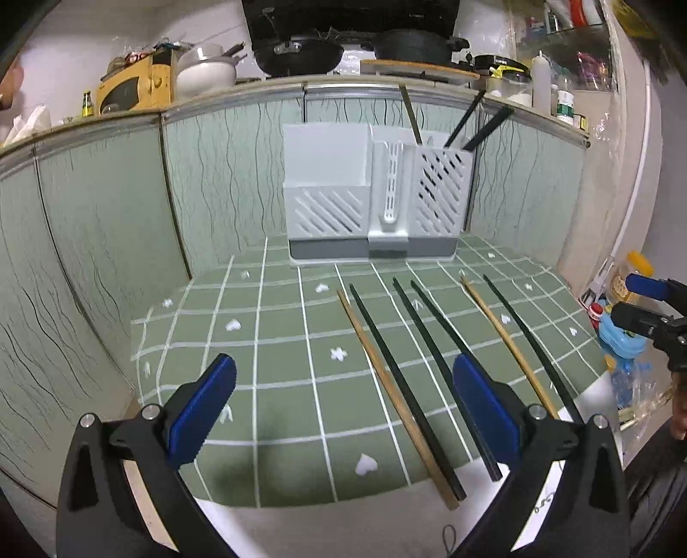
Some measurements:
The green checked tablecloth at pixel column 279, row 344 and the counter at pixel column 344, row 82: which is further from the camera? Reply in plain English.
Answer:
The counter is deeper.
How far is the surface at column 408, row 447 from where the picture was taken? Reply in plain English.
Answer:
Close to 15.5 cm.
depth from camera for the white utensil holder at pixel column 372, row 200
Reply in plain English.
Answer:
I'd estimate 31.4 cm.
From this vantage point, how far off is the surface at column 551, row 164? Reply in plain English.
Answer:
Around 54.5 cm.
